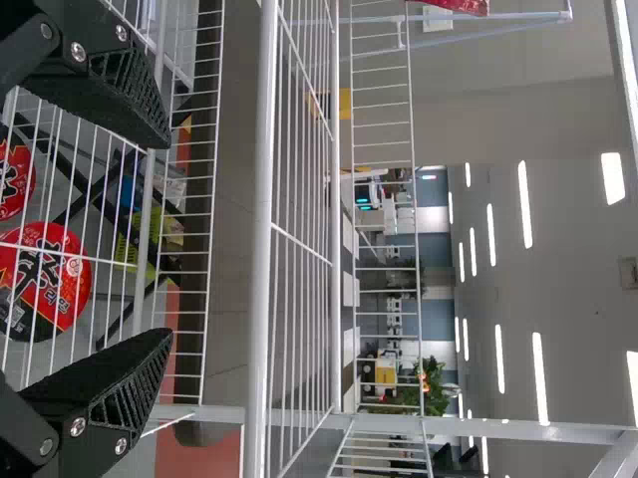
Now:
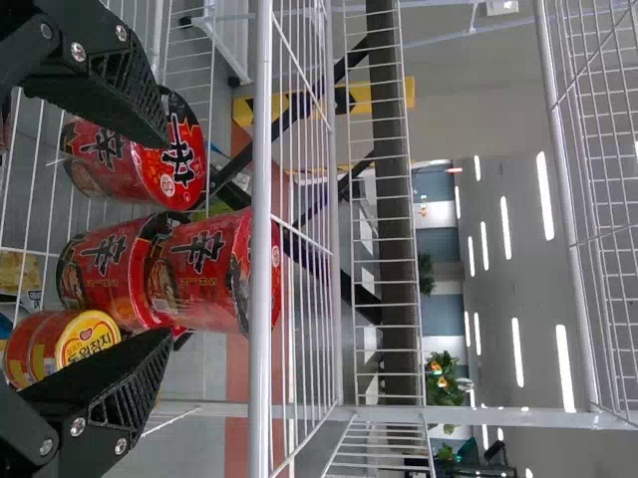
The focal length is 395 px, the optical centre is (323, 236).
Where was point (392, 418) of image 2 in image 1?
[389, 428]
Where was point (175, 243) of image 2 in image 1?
moved
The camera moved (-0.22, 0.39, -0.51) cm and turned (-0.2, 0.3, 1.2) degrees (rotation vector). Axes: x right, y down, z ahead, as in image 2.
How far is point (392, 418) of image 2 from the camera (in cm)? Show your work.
Same point in image 1: (389, 428)
Lens distortion: small
Without the rotation = (389, 428) rotated by (0.2, -0.3, -1.2) degrees = (391, 425)
Parallax in y = 425 - 418 = 7 px, too small to triangulate
Depth ≈ 43.6 cm
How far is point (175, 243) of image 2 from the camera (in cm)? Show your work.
Same point in image 1: it moved, so can't triangulate
Depth ≈ 38.1 cm
